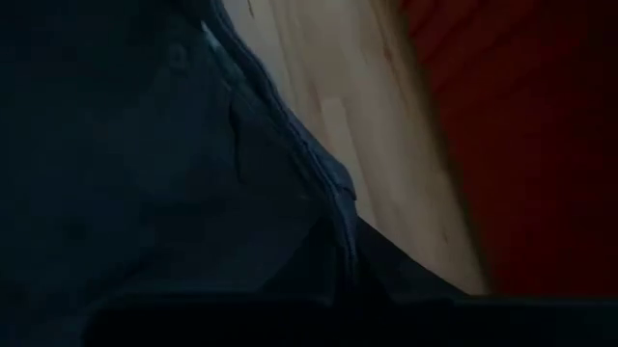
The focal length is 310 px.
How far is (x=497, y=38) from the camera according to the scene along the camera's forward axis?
0.688 ft

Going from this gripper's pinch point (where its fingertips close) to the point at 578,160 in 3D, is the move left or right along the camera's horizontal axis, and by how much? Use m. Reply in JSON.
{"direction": "right", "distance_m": 0.142}

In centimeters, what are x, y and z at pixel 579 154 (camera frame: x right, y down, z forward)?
(15.2, -1.1, 17.4)

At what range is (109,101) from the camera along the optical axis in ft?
0.899

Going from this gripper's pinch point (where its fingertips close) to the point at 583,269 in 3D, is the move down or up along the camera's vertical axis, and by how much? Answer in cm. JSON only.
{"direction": "down", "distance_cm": 4.0}

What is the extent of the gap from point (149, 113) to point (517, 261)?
13.08 inches

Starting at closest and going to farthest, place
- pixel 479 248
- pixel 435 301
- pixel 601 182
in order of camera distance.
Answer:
pixel 435 301
pixel 601 182
pixel 479 248

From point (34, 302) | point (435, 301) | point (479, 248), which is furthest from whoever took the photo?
point (479, 248)

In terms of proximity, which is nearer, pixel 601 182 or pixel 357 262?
pixel 357 262

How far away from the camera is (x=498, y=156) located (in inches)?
9.30

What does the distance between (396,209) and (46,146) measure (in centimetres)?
32.1

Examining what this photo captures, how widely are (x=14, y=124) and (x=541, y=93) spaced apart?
0.390 m

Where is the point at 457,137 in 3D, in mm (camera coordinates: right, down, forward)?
(133, -34, 283)

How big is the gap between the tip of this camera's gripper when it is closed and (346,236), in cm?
2.1

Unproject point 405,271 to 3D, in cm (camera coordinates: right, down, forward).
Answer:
(2.0, 2.1, 6.7)

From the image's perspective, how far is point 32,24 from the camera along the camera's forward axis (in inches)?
10.25

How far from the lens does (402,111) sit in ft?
1.129

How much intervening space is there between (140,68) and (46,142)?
0.098 meters

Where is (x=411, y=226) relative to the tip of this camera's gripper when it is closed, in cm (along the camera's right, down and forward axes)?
(9.5, 3.4, 21.4)

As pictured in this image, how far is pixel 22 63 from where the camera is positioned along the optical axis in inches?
10.20

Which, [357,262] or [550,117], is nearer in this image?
[357,262]

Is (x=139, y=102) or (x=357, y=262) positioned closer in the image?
(x=357, y=262)

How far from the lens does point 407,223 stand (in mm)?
323

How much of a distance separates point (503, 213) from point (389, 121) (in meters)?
0.144

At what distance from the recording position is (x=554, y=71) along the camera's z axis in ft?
0.581

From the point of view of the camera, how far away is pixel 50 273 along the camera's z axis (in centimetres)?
25.1

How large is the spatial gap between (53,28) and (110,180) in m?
0.137
